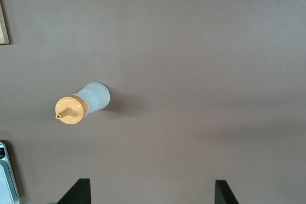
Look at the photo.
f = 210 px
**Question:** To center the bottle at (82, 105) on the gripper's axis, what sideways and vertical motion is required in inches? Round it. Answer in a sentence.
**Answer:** For the TCP to aim directly at the bottle at (82, 105), the required in-plane correction is 6 inches left and 1 inch up.

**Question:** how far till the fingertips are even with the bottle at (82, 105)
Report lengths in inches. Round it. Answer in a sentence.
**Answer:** Along the gripper's pointing direction, the bottle at (82, 105) lies ahead of the fingertips by 9 inches.

